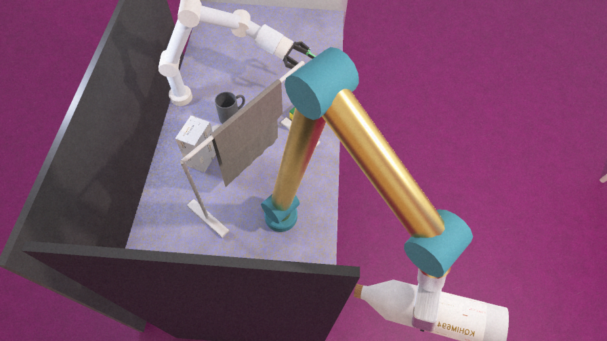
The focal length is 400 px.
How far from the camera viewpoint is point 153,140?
1.764 m

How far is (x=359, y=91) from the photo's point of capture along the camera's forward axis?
2.570 m

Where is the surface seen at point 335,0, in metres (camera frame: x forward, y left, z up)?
(1.715, -0.137, 0.728)

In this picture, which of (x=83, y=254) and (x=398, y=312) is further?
(x=398, y=312)

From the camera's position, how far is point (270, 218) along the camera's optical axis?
119.5cm

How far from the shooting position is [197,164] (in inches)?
51.05

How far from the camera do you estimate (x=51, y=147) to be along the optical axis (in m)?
1.099

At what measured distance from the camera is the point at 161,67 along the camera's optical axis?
1305 millimetres

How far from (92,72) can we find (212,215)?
57.8 centimetres

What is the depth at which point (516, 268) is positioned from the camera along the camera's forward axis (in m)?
2.015

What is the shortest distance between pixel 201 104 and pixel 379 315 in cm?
124.5

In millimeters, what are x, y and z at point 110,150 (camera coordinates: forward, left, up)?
(1392, 668, 69)

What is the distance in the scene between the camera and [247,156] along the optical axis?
1.232m

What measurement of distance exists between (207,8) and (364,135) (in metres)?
0.817

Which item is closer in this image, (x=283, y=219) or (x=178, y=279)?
(x=178, y=279)

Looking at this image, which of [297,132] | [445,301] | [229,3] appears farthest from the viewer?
[229,3]

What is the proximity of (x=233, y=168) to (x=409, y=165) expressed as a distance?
1368 millimetres
